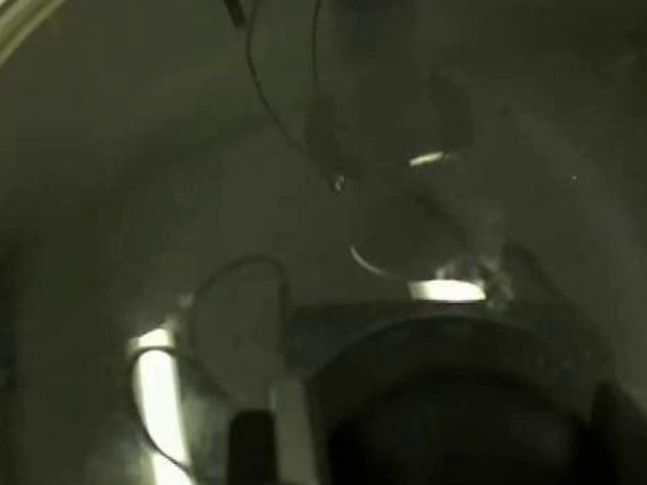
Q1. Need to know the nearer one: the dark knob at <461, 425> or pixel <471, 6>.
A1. the dark knob at <461, 425>

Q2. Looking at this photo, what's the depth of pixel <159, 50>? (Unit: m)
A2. 0.211m

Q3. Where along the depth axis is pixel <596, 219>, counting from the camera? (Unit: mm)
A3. 207mm

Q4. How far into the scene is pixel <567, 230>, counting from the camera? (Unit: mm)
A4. 207mm

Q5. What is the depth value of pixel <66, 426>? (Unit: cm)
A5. 21.0cm

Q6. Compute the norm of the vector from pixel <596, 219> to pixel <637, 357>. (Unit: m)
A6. 0.028m

